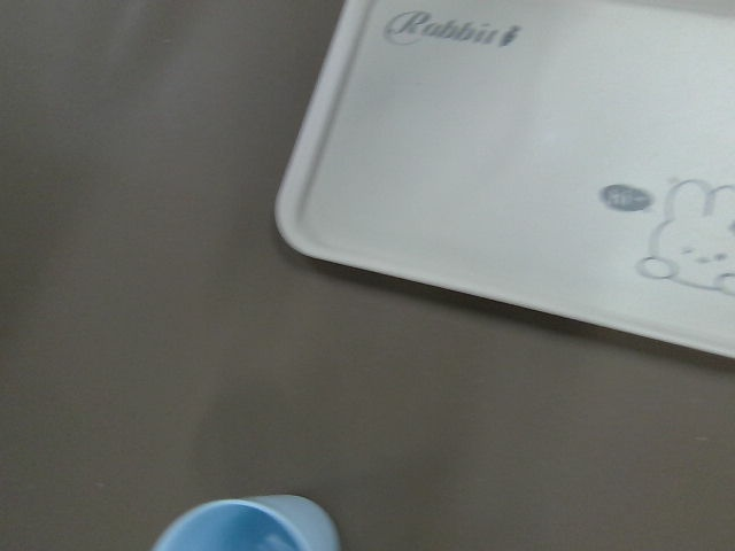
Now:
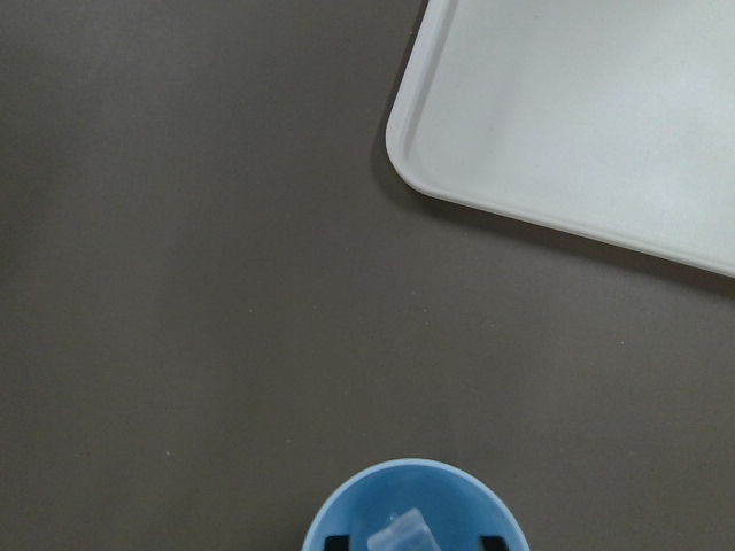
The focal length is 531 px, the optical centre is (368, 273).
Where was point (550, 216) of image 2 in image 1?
[420, 270]
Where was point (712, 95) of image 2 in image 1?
[571, 150]
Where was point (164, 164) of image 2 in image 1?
[101, 240]
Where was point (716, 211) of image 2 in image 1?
[569, 259]
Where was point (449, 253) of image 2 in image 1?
[333, 307]
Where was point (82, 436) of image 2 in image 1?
[36, 473]
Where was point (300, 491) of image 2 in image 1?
hidden
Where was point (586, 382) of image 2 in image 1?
[447, 419]
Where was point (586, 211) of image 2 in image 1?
[452, 265]
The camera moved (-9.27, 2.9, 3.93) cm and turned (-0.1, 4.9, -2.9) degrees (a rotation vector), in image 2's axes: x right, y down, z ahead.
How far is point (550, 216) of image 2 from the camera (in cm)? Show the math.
In image 1: (420, 270)
Lens distortion: small
Without the rotation = (420, 270) rotated by (0.1, -4.9, 2.9) degrees = (375, 271)
Parallax in x = 375 - 550 = -175 px
Pixels from centre = 375 - 368 = 7 px
Depth = (focal length * move right - pixels from centre * move ahead) / parallax = (531 * (-9.27) - 7 * 3.93) / (-175) = (-4922.37 - 27.51) / (-175) = -4949.88 / (-175) = 28.3 cm
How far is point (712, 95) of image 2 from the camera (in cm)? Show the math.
In image 1: (571, 150)
Lens distortion: small
Without the rotation = (571, 150) rotated by (0.1, -4.9, 2.9) degrees = (526, 162)
Parallax in x = 526 - 712 = -186 px
Pixels from centre = 526 - 368 = 158 px
Depth = (focal length * move right - pixels from centre * move ahead) / parallax = (531 * (-9.27) - 158 * 3.93) / (-186) = (-4922.37 - 620.94) / (-186) = -5543.31 / (-186) = 29.8 cm
